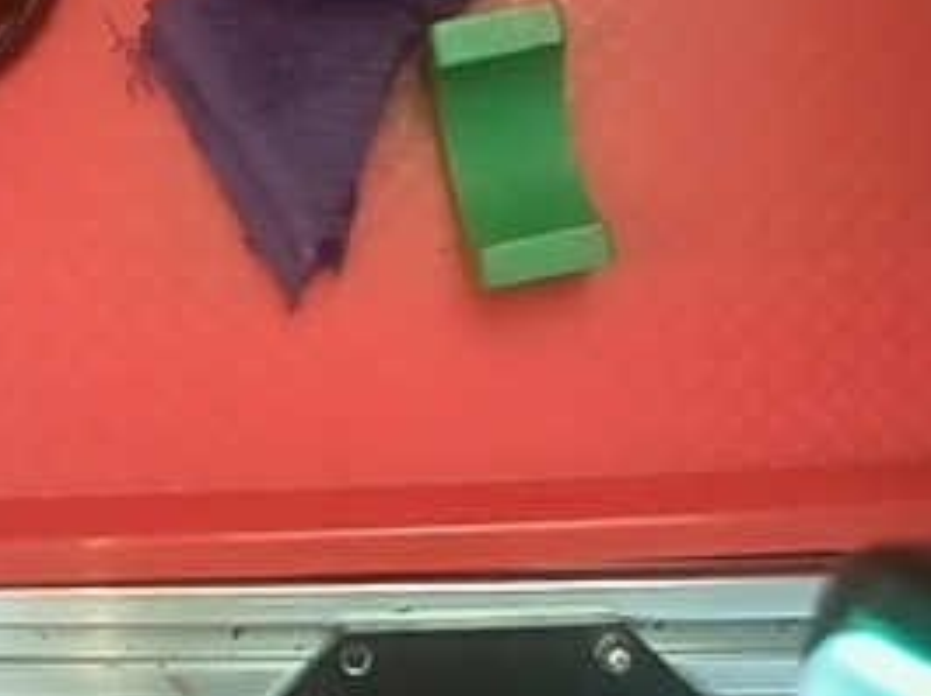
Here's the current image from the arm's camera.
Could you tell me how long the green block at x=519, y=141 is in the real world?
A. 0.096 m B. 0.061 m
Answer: B. 0.061 m
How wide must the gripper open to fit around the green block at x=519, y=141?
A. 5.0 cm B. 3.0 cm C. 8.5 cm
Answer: B. 3.0 cm
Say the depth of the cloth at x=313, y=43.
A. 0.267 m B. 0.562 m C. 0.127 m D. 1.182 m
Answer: A. 0.267 m
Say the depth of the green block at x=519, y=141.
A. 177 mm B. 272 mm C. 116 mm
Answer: B. 272 mm
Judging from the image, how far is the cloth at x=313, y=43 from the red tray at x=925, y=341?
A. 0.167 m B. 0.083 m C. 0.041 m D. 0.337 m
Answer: A. 0.167 m
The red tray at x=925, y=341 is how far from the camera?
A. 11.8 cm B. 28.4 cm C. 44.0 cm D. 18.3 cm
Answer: B. 28.4 cm
